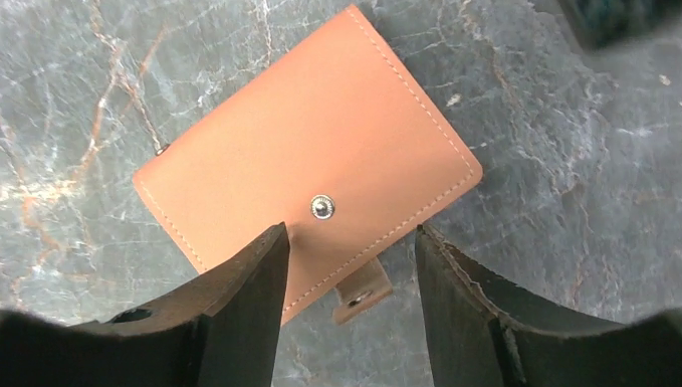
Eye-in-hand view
The depth of the surface at x=486, y=172 is 16.5 centimetres.
Looking through the camera, the surface at x=261, y=213 is about 15.5 centimetres away.
Between the surface at x=1, y=230 and the surface at x=374, y=51, the object deeper in the scene is the surface at x=1, y=230.
The surface at x=370, y=279 sits 15.9 centimetres from the camera.
The surface at x=211, y=30 sits 16.2 centimetres from the camera.
